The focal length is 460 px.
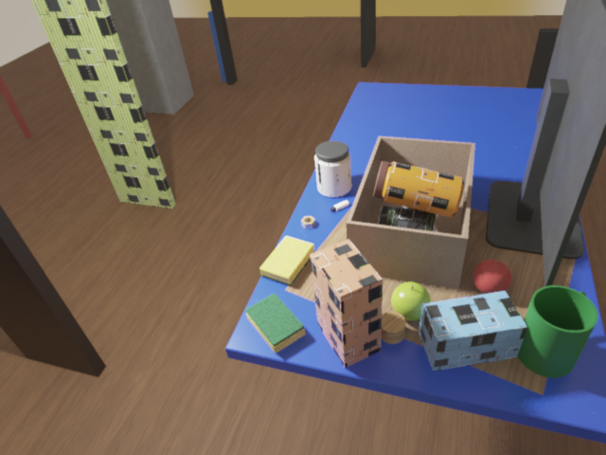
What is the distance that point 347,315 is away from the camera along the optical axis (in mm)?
635

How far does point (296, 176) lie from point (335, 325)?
2.08 m

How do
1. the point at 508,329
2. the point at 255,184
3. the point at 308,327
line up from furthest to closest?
the point at 255,184 → the point at 308,327 → the point at 508,329

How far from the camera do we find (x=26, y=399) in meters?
1.74

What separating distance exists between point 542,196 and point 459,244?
21.7cm

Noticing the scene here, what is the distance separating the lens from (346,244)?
2.233 feet

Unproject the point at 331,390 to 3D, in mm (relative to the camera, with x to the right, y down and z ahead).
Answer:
(104, 584, 1647)

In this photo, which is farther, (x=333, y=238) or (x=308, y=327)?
(x=333, y=238)

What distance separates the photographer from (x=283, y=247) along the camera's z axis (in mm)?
899

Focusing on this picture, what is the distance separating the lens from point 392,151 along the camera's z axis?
3.313ft

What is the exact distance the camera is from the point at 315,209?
40.21 inches

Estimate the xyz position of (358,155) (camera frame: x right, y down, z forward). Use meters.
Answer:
(0.142, -0.183, 1.174)

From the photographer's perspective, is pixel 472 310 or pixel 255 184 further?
pixel 255 184

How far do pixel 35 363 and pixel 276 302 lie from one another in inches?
60.81

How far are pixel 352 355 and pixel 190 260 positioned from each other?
1.66 m

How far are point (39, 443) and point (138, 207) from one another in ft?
4.40

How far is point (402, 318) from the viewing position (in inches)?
29.11

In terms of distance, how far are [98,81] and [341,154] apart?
1641 millimetres

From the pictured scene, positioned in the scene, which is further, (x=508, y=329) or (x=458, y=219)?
(x=458, y=219)

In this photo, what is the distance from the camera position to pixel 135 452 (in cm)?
154.1

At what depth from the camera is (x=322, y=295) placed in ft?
2.25

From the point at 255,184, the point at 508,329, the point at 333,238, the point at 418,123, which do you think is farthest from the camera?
the point at 255,184

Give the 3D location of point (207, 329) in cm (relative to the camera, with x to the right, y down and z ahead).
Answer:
(-39.6, 42.4, 190.7)
